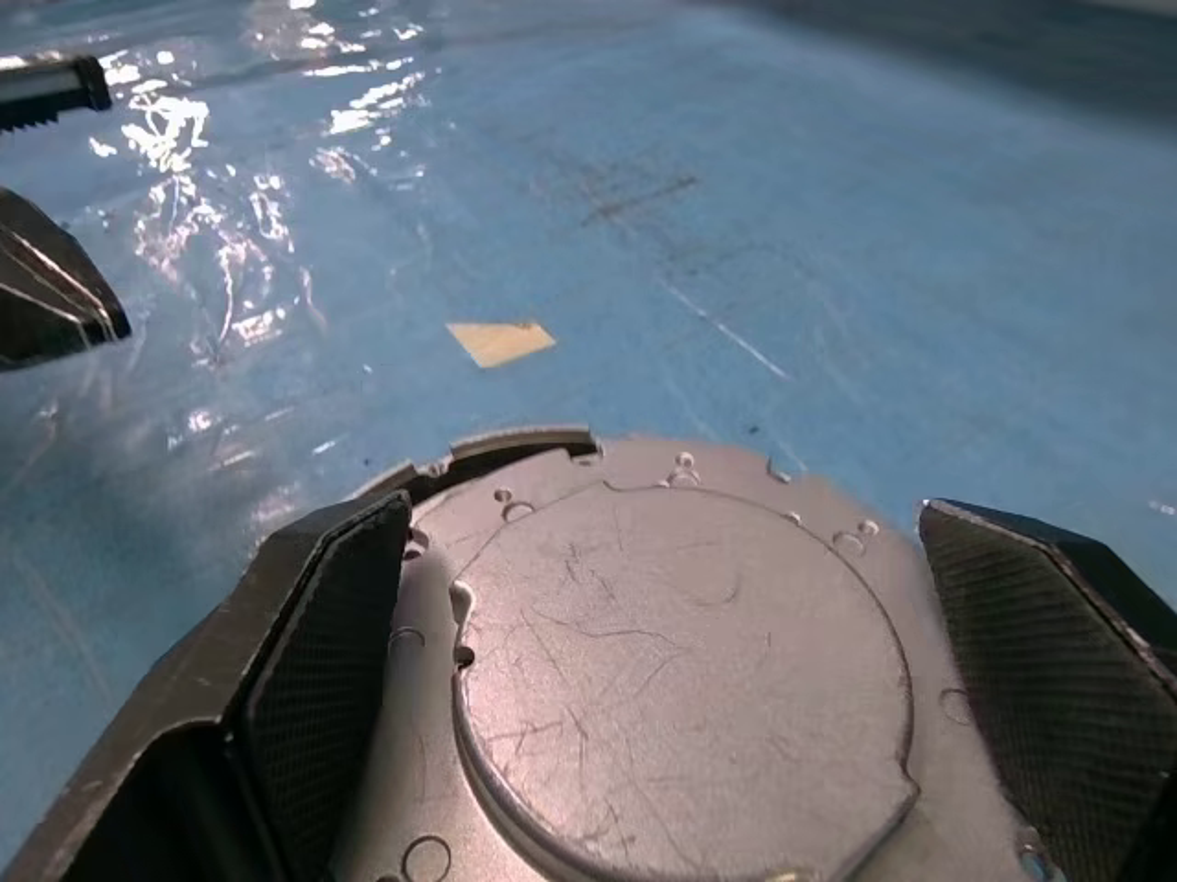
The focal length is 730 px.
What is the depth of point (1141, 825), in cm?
6.2
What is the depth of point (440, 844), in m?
0.075
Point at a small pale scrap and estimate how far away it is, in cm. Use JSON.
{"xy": [491, 344], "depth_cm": 22.0}
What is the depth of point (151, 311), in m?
0.248
